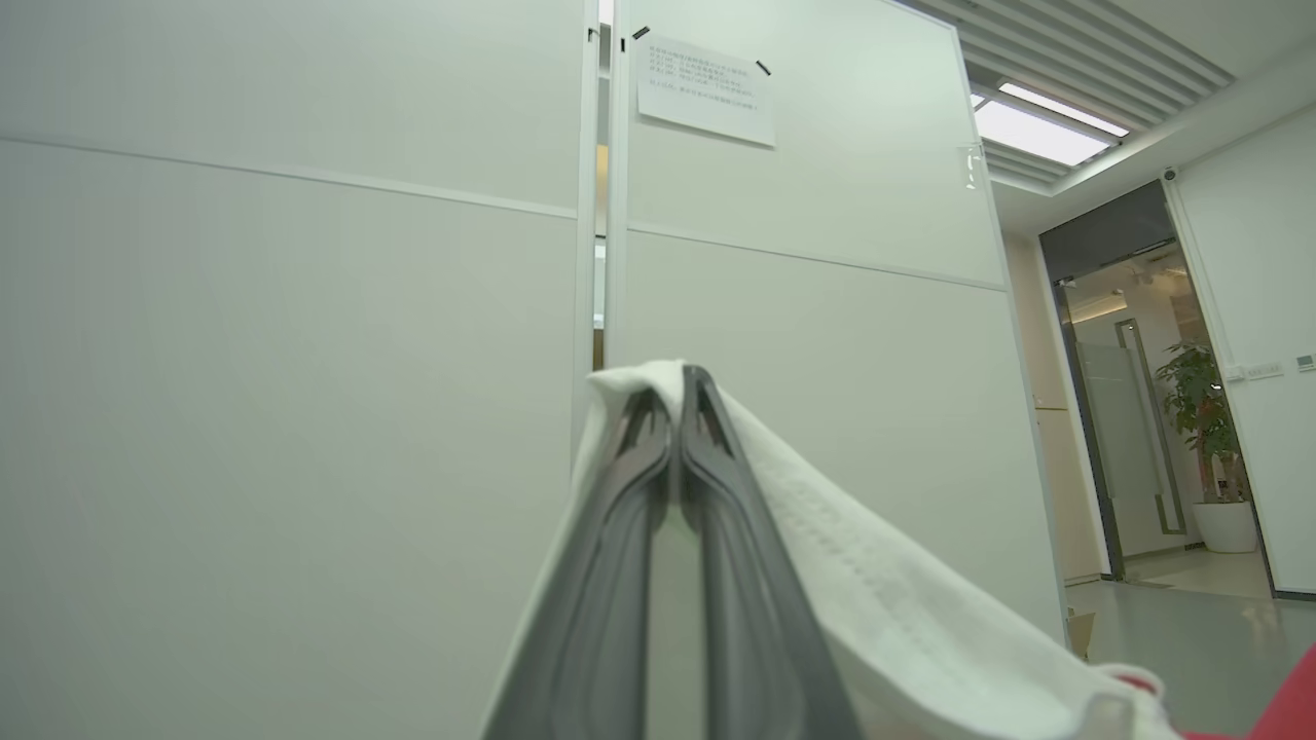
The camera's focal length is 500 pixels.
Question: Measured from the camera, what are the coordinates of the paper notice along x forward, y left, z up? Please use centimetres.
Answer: (102.0, -9.1, 53.6)

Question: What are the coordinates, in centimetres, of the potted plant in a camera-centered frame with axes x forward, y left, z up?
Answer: (340.4, -385.8, -42.7)

